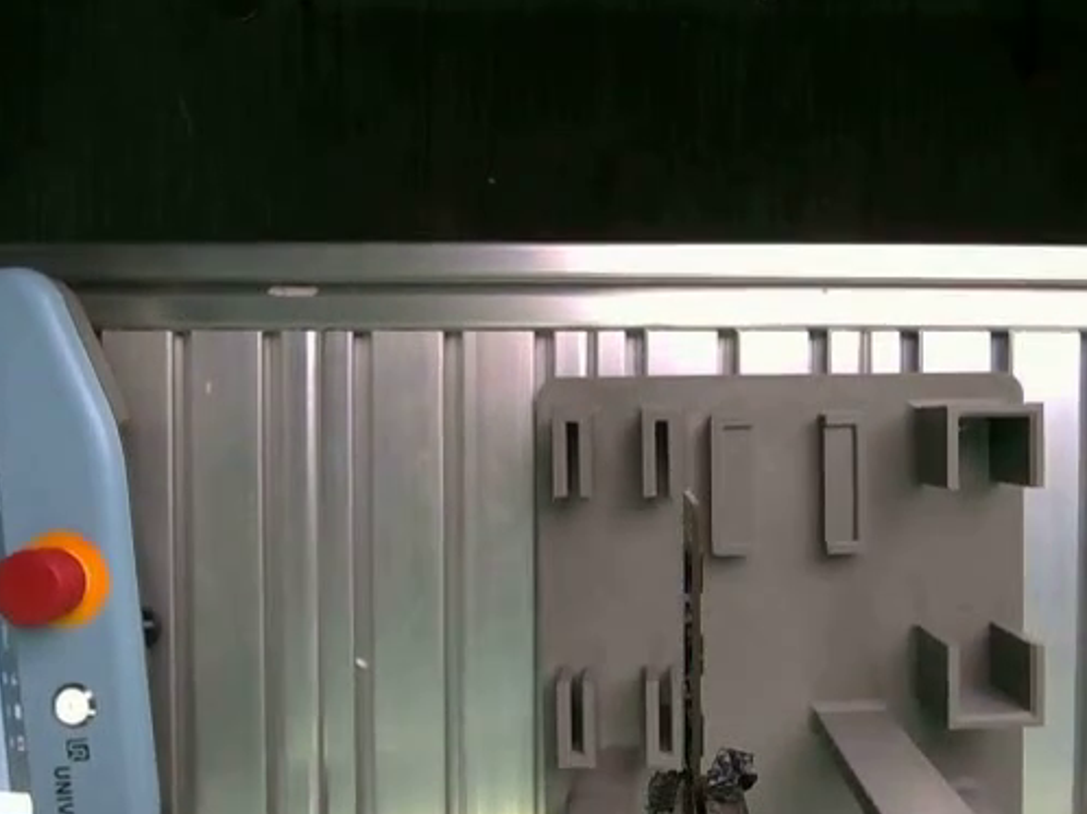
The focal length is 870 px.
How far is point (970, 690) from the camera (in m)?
0.36
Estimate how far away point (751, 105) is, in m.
1.18
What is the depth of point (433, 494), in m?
0.38
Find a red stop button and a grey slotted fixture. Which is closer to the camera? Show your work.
Red stop button: at (38, 583), depth ≈ 31.5 cm
Grey slotted fixture: at (872, 664), depth ≈ 37.1 cm
Depths: 31.5 < 37.1
Closer to the camera: red stop button
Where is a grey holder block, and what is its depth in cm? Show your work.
Position in the image: (994, 692)
Edges: (916, 679), (1045, 673)
Apparent size = √((1045 - 916)² + (679 - 673)²) = 129 px
Physical size ≈ 5.0 cm
Distance = focal length × physical size / apparent size = 870 × 5.0 / 129 = 33.7 cm
